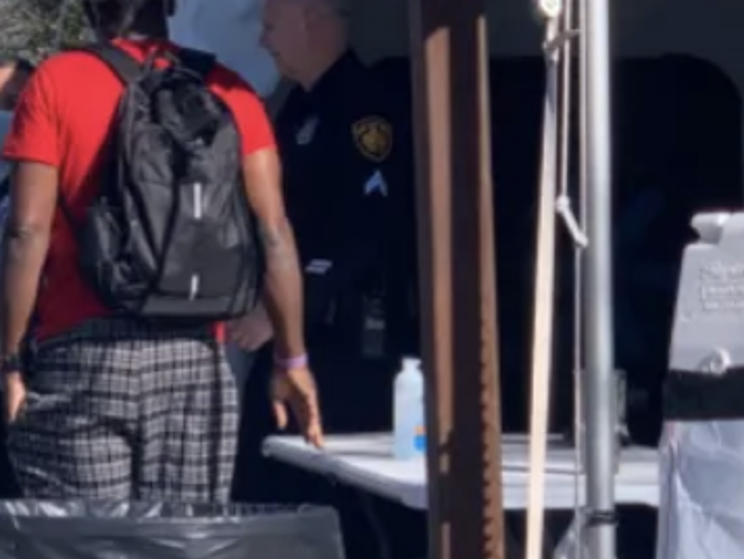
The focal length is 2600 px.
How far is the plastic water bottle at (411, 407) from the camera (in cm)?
649.2
